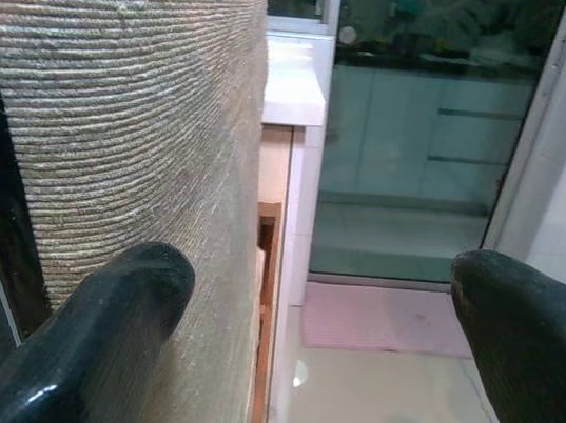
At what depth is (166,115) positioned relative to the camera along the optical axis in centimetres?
10.5

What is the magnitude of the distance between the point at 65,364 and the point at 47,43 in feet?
0.184

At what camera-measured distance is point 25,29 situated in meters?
0.075

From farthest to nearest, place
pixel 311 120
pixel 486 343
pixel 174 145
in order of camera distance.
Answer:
pixel 311 120 > pixel 174 145 > pixel 486 343

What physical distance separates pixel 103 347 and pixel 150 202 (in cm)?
4.8

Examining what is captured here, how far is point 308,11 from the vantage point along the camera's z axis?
1104 mm

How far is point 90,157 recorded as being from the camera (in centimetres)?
8.8

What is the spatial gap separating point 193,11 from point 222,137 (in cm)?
5.1

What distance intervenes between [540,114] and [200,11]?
53.85 inches

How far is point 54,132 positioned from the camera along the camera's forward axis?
0.274ft

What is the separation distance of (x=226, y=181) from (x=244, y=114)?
4.1 cm

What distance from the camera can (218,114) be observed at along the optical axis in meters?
0.148

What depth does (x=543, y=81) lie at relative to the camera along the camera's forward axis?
3.960ft

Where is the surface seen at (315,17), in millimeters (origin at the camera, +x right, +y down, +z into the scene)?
(82, -490, 1101)

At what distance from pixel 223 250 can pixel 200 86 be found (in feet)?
0.244

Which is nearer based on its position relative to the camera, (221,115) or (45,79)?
(45,79)

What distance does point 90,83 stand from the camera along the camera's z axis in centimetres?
8.3

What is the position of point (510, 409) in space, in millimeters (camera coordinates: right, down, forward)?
(40, 35, 74)

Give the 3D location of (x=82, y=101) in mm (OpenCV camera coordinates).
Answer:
(-39, -21, 84)

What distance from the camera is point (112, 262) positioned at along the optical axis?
83 mm

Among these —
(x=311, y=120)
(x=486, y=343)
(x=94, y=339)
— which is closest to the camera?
(x=94, y=339)

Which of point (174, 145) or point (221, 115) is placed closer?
point (174, 145)

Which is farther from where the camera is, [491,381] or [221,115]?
[221,115]
